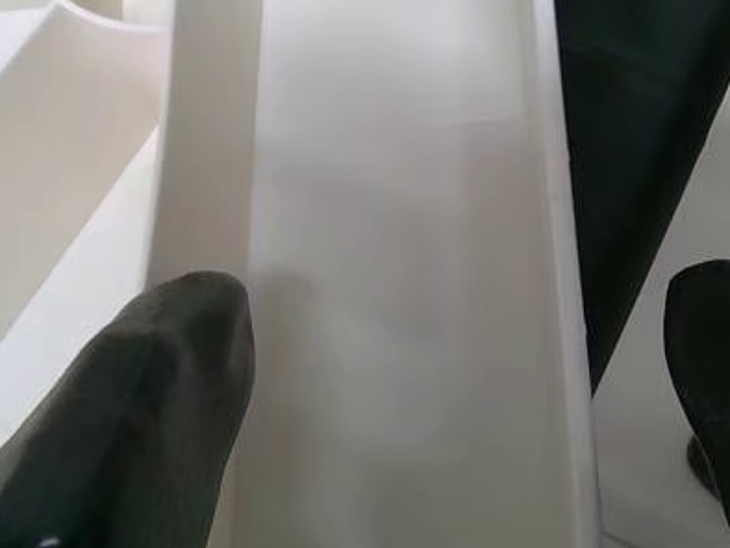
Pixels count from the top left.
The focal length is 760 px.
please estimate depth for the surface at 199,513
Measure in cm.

8.1cm

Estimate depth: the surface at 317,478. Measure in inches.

5.1in

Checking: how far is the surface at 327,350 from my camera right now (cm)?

13.8cm

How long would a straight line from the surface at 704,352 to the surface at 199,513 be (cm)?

6.0cm

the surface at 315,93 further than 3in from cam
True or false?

True

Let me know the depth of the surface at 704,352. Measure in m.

0.088m

